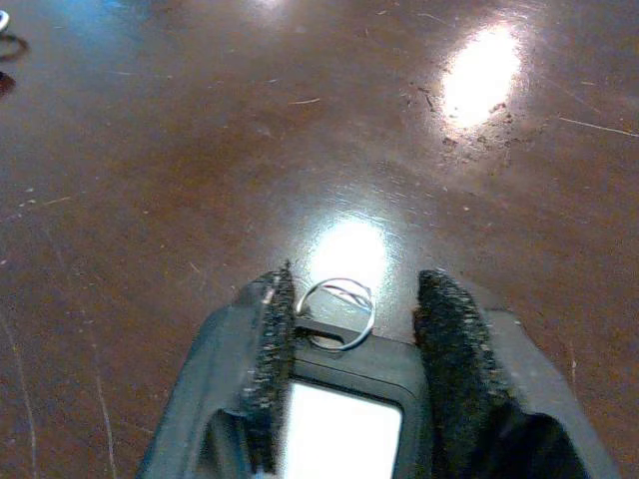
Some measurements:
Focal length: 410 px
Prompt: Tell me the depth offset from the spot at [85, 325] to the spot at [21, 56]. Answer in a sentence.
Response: Relative to the camera, the spot at [21, 56] is deeper than the spot at [85, 325] by 3.7 inches.

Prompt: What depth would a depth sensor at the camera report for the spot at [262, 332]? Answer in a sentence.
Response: The camera sees the spot at [262, 332] at a depth of 3.1 inches.

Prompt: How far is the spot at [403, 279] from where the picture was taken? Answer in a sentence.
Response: The depth of the spot at [403, 279] is 4.7 inches.

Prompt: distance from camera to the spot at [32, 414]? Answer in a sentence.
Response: The estimated depth of the spot at [32, 414] from the camera is 4.0 inches.

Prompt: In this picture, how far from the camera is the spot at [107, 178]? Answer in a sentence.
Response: From the lens, the spot at [107, 178] is about 6.0 inches away.

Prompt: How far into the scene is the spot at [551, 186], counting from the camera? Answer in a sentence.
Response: Seen from the camera, the spot at [551, 186] lies at a depth of 5.6 inches.

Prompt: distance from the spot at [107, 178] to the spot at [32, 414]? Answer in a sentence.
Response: In the real scene, the spot at [107, 178] and the spot at [32, 414] are separated by 3.3 inches, point to point.

